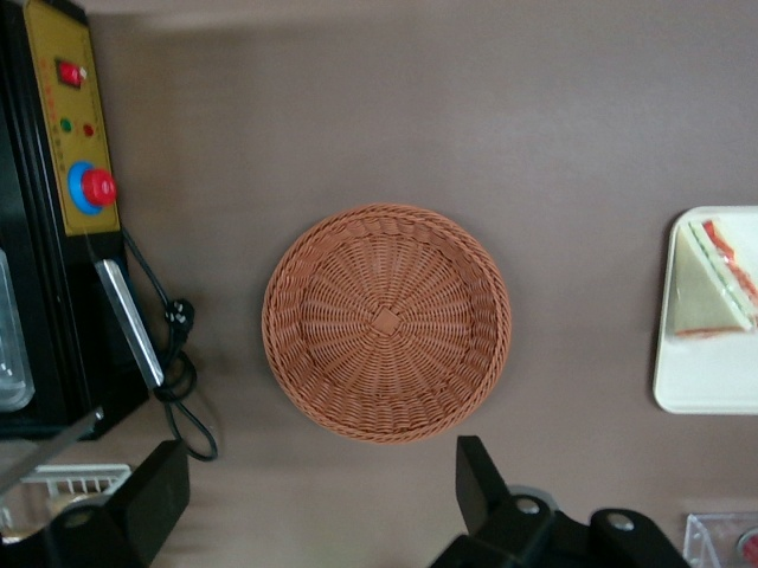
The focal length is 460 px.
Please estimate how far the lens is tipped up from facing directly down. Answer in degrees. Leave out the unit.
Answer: 11
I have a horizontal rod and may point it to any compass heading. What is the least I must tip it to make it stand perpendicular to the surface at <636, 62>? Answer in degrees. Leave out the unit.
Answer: 90
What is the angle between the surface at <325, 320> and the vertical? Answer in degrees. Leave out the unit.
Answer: 88
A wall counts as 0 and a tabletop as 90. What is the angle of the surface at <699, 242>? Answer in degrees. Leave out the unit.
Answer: 86
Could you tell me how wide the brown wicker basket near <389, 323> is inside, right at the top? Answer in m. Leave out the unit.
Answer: 0.275
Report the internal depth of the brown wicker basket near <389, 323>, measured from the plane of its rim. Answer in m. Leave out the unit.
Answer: 0.046
